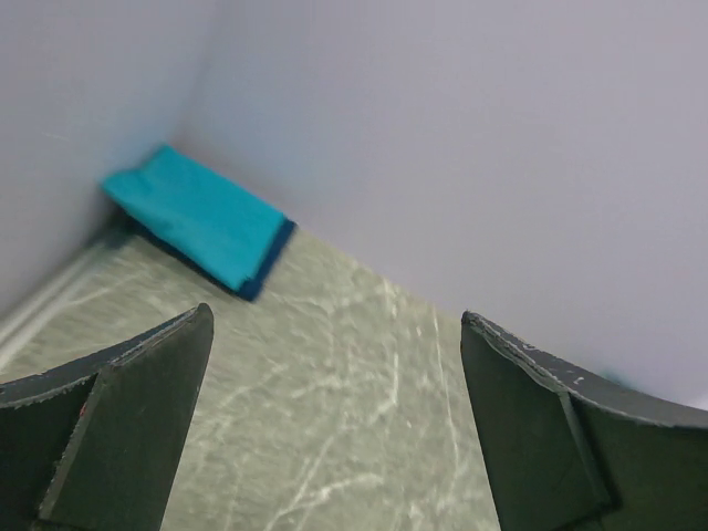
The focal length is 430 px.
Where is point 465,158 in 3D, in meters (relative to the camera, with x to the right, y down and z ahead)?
(0.181, -0.176, 0.694)

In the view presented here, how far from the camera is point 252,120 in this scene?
72.6 cm

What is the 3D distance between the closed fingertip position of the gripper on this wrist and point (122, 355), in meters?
0.069

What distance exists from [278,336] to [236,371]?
3.59 inches

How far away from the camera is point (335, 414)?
0.622 m

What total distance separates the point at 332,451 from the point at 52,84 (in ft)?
1.690

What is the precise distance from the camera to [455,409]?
74.7 centimetres

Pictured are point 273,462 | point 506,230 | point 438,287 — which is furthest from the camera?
point 438,287

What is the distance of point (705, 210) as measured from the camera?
66.8cm

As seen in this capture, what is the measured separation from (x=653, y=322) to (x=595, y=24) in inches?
22.35

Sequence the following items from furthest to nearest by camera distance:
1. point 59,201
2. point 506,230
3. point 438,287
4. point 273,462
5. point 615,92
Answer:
point 438,287 > point 506,230 > point 615,92 > point 273,462 > point 59,201

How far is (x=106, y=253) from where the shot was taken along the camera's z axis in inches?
23.67

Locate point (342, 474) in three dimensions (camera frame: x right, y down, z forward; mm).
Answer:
(-13, 272, 569)

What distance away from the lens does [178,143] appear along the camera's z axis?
0.766m

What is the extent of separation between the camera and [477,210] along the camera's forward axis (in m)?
0.749

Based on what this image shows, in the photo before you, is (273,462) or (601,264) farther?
(601,264)

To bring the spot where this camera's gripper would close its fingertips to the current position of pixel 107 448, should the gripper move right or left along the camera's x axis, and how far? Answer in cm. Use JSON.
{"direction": "left", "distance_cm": 4.4}

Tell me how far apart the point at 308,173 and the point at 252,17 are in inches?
9.92

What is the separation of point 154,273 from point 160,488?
0.558m

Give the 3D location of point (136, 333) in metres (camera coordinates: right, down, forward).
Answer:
(-0.275, 0.083, 0.548)

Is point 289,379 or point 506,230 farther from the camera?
point 506,230

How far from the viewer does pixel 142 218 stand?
59.1 centimetres

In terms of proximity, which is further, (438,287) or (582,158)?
(438,287)

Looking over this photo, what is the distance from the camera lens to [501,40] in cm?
58.0

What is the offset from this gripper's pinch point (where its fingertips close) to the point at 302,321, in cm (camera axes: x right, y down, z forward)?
(-7.5, 6.8, 55.1)

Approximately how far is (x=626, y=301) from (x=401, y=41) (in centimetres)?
62.3

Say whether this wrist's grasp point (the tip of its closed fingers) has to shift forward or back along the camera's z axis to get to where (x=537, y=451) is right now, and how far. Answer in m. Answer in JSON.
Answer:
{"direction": "back", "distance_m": 0.062}
